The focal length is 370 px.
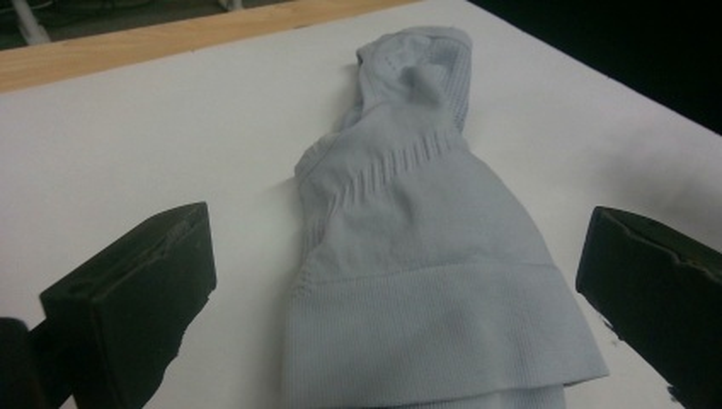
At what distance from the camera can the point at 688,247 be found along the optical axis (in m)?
0.066

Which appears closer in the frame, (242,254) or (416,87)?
(242,254)

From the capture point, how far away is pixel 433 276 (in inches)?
6.52

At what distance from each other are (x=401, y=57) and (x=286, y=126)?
10.6cm

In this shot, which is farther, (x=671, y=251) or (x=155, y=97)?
(x=155, y=97)

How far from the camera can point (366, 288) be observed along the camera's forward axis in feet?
0.547

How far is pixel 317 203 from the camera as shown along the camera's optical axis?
8.21 inches

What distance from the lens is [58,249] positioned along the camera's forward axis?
194mm

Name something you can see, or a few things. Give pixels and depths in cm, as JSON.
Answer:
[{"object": "table", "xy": [171, 40], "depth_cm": 37.7}]

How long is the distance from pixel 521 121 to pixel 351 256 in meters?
0.260

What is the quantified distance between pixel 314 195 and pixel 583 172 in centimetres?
24.4

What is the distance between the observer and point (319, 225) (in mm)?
198

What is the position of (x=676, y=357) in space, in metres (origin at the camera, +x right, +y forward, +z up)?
(0.055, 0.064, -0.026)

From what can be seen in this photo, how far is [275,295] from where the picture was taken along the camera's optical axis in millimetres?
199

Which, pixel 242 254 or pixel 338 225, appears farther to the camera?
pixel 242 254

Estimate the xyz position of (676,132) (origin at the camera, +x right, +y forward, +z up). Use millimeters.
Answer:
(340, 395, 79)

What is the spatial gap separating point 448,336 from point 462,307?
0.55 inches

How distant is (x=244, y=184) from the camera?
0.800 feet
